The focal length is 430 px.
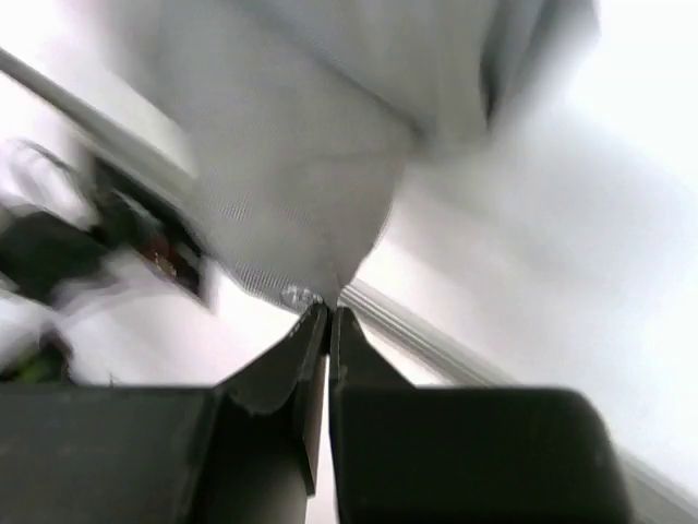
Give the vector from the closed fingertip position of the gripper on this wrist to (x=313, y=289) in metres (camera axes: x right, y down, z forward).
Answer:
(-0.006, -0.009, 0.001)

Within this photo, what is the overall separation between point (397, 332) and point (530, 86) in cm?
21.1

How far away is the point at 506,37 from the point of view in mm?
214

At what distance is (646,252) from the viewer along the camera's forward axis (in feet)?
0.778

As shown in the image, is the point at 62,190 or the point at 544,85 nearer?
the point at 544,85

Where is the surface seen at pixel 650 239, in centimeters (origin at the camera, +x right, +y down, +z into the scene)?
(16.6, -1.6, 23.3)

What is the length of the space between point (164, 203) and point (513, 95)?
34.1 centimetres

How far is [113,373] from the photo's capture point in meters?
0.768

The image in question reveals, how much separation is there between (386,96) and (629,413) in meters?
0.268

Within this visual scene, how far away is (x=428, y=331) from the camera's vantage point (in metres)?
0.345

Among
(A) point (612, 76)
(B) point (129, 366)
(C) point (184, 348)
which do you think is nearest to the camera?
(A) point (612, 76)

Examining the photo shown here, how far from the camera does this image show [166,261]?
0.459 metres

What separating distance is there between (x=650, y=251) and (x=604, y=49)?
0.111m

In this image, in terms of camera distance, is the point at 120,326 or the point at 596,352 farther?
the point at 120,326

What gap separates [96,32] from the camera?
356 mm

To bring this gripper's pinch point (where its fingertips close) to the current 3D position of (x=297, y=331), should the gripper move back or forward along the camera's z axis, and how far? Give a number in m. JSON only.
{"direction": "back", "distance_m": 0.037}

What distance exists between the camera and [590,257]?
0.253m

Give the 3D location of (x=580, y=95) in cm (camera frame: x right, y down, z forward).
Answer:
(11.8, -8.8, 21.6)

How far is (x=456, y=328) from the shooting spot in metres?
0.330

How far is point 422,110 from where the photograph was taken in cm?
25.0

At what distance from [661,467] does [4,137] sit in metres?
0.737

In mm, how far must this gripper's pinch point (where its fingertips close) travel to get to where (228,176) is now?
101

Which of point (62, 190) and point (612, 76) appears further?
point (62, 190)

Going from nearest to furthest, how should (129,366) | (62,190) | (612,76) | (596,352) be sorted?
(612,76)
(596,352)
(62,190)
(129,366)

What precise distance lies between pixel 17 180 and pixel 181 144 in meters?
0.301

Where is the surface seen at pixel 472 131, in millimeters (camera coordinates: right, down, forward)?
(72, -80, 249)

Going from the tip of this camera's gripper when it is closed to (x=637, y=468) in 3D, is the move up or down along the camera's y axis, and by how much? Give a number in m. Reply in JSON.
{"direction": "down", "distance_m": 0.132}
